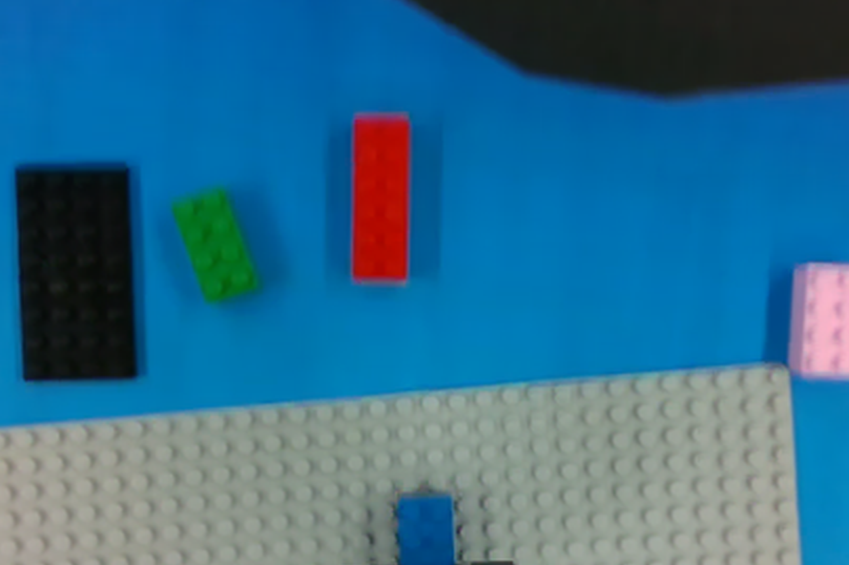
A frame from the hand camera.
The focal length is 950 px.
Input: Pushing it toward the image centre, which direction does the small green studded brick at (211,234) go: right or left?
Output: Right
Input: If the small green studded brick at (211,234) were moved halfway toward the pink brick at (829,284), would it then be left of the pink brick at (829,284) in the camera's view?
Output: Yes
Input: Told to pick the object farther right in the photo, which should the robot choose: the pink brick at (829,284) or the long thin red plastic brick at (379,129)?
Output: The pink brick
